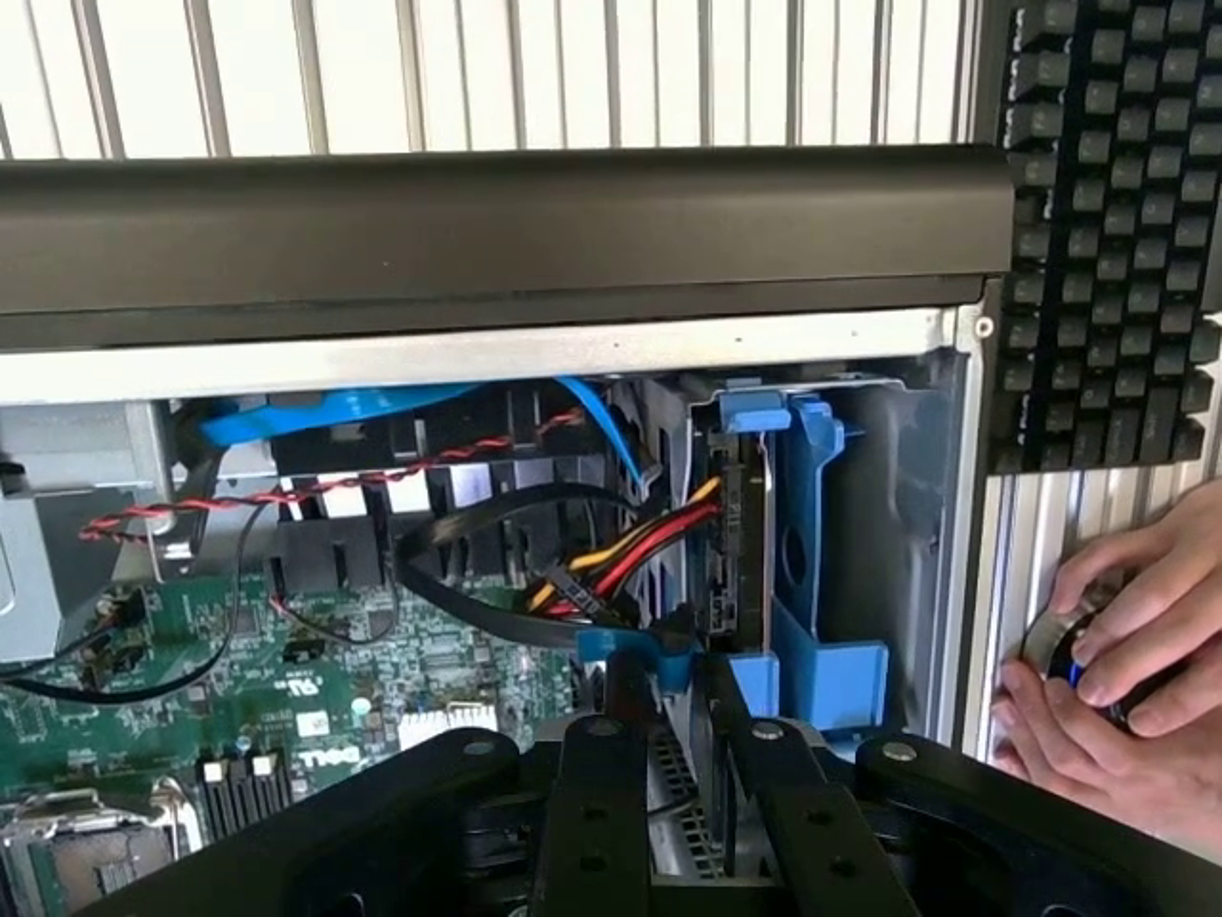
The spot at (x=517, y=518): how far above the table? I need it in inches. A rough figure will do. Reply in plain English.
It's 4 inches up.
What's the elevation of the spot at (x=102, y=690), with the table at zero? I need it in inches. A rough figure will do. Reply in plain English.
Its height is 1 inch.
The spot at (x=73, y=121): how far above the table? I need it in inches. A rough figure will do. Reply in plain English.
It's 0 inches up.
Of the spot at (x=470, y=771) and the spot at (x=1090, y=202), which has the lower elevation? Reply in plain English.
It's the spot at (x=1090, y=202).
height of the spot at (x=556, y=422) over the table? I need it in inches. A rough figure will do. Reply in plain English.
Its height is 4 inches.
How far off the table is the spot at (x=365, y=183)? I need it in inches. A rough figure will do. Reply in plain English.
It's 7 inches up.
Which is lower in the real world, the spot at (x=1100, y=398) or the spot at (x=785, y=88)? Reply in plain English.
The spot at (x=785, y=88) is lower.
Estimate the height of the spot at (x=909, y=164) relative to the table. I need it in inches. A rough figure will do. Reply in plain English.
It's 7 inches up.
